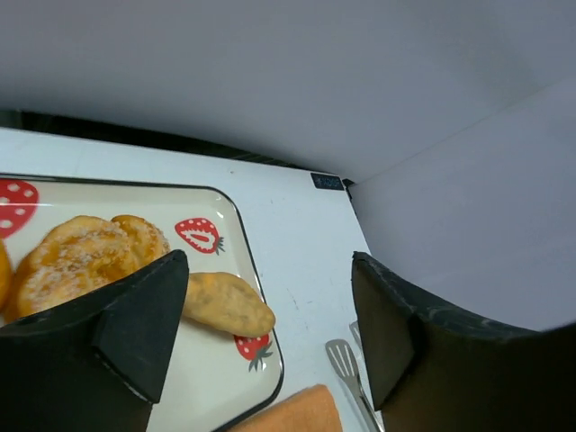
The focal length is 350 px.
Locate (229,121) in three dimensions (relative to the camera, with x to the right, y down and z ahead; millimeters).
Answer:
(-71, -133, 481)

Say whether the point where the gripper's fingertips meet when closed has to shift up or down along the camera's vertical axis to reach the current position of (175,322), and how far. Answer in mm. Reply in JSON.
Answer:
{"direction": "down", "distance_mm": 22}

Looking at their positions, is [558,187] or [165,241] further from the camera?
[558,187]

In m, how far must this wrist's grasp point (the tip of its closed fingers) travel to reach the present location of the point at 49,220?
0.256

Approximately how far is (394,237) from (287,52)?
50.1 centimetres

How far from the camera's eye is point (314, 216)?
24.83 inches

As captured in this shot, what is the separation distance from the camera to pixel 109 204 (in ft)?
1.167

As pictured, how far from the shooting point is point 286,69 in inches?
15.66

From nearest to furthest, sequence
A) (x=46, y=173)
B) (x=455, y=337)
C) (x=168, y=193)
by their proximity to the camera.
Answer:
1. (x=455, y=337)
2. (x=46, y=173)
3. (x=168, y=193)

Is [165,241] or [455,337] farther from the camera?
[165,241]

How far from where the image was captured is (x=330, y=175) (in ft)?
2.414

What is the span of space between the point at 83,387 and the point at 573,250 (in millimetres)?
710

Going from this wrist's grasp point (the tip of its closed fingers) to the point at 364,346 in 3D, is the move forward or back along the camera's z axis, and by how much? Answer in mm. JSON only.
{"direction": "back", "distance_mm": 25}

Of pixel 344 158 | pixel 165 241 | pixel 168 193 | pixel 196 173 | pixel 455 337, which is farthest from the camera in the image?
pixel 344 158

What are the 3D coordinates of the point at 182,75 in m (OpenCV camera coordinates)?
(-0.103, -0.151, 0.368)

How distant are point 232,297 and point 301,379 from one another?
0.168m

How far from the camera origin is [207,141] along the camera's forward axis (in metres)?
0.514

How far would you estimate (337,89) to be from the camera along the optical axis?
1.511ft

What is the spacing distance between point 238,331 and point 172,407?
0.091 m

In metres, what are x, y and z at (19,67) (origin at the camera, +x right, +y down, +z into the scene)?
(-0.228, -0.132, 0.305)

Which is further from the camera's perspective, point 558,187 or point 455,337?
point 558,187

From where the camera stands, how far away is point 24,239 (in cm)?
29.0

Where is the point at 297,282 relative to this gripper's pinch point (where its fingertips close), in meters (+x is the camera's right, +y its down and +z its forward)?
(0.030, 0.076, 0.377)

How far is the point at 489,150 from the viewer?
25.08 inches

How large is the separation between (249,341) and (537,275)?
508 millimetres

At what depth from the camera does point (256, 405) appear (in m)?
0.375

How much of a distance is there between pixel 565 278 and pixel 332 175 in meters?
0.439
